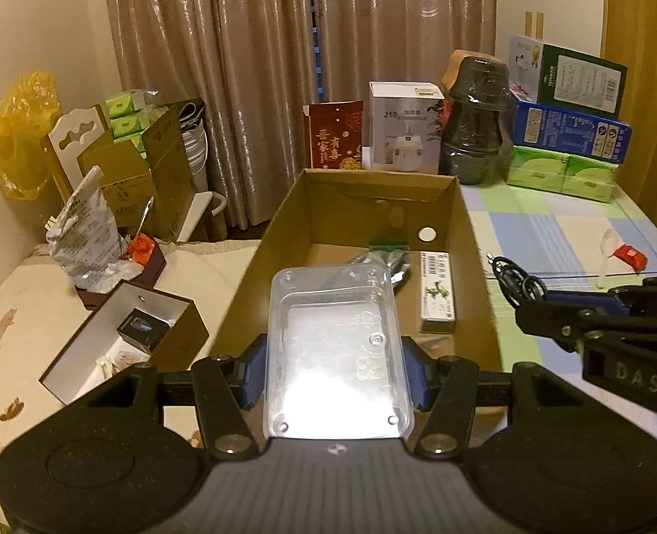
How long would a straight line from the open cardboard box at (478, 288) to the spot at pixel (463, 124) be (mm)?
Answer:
roughly 426 mm
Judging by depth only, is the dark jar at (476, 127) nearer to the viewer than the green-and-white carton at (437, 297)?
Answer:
no
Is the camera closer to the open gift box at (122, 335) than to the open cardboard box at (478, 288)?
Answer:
no
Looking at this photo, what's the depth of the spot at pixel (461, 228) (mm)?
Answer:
Estimated at 389 mm.
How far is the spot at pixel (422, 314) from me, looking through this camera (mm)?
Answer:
About 389 mm from the camera.
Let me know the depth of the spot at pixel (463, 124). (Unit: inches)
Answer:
Looks like 23.1 in.
